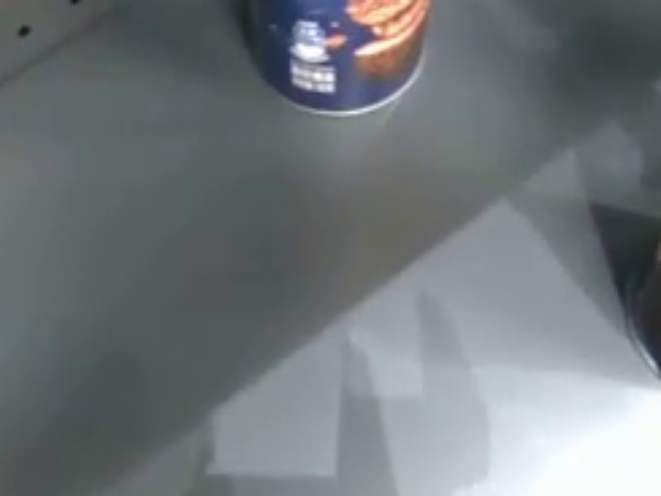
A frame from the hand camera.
1. What depth does the camera see point column 269, row 413 at (centimetres)?
29.4
2. What depth does the camera see point column 223, row 272 at (centimetres)?
31.6
3. What depth does the camera see point column 369, row 435 at (centimetres)?
29.2
4. What depth does the camera see point column 318, row 481 at (centimetres)?
28.4
5. What depth does the camera see point column 491, row 307 at (centimetres)?
31.3
6. What depth does the camera see point column 423, row 120 at (centimetres)?
34.6
7. How far is point column 480, row 399 from where the picture was taken (centimetres)?
29.9
8. How far from point column 423, row 120 is point column 491, row 307 (centimetres)?
7.8
